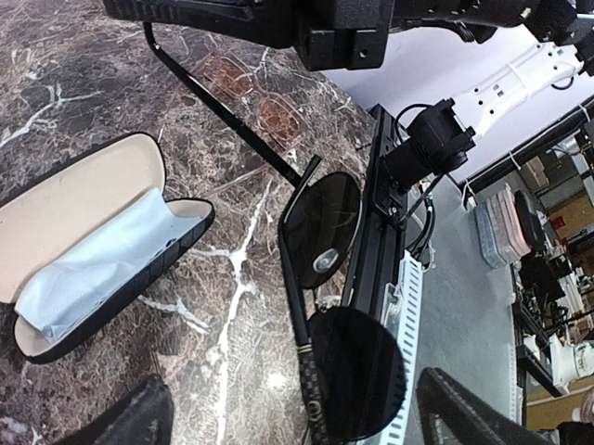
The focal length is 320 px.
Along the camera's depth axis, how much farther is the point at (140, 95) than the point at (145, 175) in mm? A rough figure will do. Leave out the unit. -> 55
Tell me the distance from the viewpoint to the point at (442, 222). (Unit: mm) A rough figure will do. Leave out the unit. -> 528
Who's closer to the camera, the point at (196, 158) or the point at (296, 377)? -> point at (296, 377)
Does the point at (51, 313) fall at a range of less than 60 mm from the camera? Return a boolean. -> false
